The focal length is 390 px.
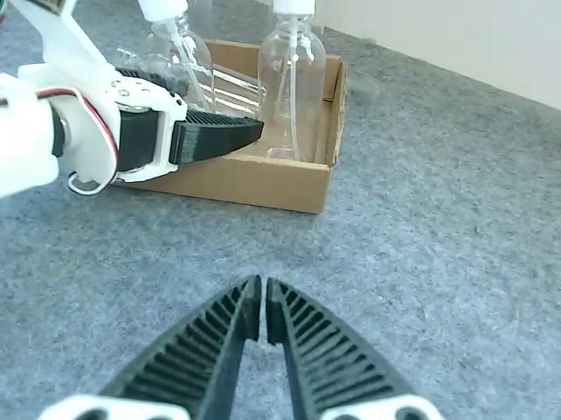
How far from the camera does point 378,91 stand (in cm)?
38.1

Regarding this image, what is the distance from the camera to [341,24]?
1.529 feet

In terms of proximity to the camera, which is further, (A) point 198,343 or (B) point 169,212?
(B) point 169,212

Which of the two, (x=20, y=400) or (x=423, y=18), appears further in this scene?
(x=423, y=18)

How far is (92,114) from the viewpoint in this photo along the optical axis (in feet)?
0.592

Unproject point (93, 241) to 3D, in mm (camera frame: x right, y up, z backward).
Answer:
(-117, -19, -235)

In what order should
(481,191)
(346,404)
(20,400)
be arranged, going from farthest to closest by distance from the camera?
(481,191)
(20,400)
(346,404)

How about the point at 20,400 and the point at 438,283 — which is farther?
the point at 438,283

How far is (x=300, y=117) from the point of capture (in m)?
0.256

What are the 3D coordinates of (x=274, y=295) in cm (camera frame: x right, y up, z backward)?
(-0.5, -2.5, -11.5)

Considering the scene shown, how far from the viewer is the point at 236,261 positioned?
232 mm

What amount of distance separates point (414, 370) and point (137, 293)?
148 millimetres

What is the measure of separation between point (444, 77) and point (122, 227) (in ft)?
1.124

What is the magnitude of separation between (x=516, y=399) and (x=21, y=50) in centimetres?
48.9

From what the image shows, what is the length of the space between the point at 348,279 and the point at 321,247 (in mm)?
27

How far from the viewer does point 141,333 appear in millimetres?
197

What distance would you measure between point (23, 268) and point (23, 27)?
33.5 cm

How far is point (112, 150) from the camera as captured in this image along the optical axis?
18.6cm

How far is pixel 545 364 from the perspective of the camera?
202 mm

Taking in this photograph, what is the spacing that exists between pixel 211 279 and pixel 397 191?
0.146 meters

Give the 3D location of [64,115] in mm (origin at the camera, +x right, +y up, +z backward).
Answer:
(-105, 44, -184)

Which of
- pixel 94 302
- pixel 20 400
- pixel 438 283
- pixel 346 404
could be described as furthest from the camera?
pixel 438 283

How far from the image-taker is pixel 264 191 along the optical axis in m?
0.250
